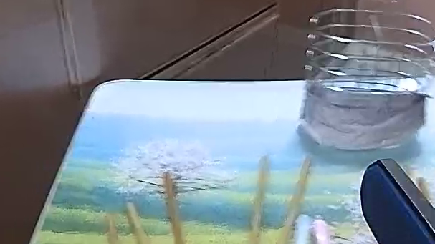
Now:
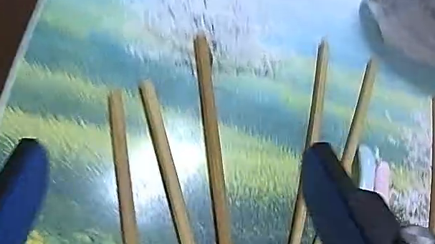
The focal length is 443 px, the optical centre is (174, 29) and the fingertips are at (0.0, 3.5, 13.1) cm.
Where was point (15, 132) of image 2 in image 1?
[47, 241]
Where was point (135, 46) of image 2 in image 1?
[122, 187]
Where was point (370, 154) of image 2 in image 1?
[308, 220]
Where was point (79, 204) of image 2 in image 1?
out of view
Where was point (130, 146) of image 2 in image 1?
[121, 240]
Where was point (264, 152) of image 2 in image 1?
[218, 232]
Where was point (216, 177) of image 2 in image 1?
out of view
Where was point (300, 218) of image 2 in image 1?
out of view
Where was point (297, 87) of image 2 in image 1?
[243, 191]
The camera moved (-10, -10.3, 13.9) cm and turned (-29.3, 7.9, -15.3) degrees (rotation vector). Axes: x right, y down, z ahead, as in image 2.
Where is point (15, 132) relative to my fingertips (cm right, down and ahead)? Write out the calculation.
Same point in image 1: (47, 241)
Lens distortion: too large to triangulate
Depth ≈ 24.8 cm
Right of the camera ≈ -9.5 cm
Down from the camera ≈ 6.2 cm
From the fingertips = (right, down, depth) - fingertips = (-9.5, 6.2, 24.8) - (0.0, 3.5, 13.1) = (-9.5, 2.7, 11.7) cm
Between the fingers? no
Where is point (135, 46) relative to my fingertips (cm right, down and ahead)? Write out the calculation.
Same point in image 1: (122, 187)
Lens distortion: too large to triangulate
Depth ≈ 30.6 cm
Right of the camera = (x - centre x) * depth / focal length = (135 - 174) * 30.6 / 443 = -2.7 cm
Down from the camera = (y - centre y) * depth / focal length = (46 - 29) * 30.6 / 443 = 1.2 cm
From the fingertips = (right, down, depth) - fingertips = (-2.7, 1.2, 30.6) - (0.0, 3.5, 13.1) = (-2.7, -2.3, 17.5) cm
Between the fingers? no
